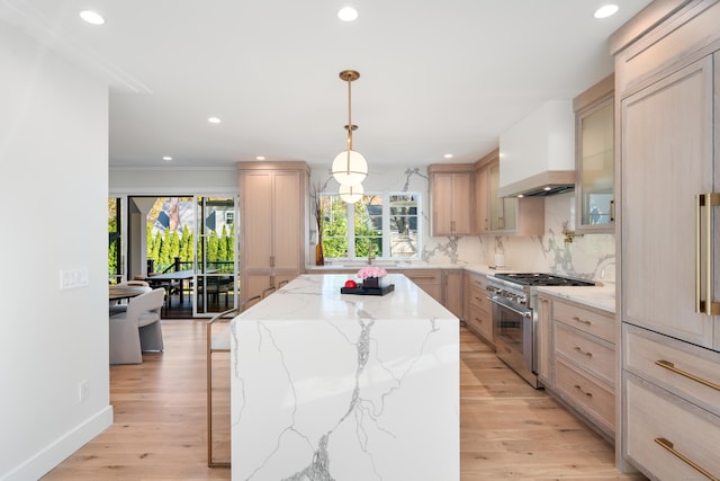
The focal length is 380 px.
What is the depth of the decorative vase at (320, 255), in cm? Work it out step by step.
Edge pixels: (319, 241), (319, 266)
Actual size ≈ 36.8 cm
Size in pixels = 266 - 241 = 25 px
Distance = focal length × actual size / size in pixels = 380 × 36.8 / 25 = 559.4 cm
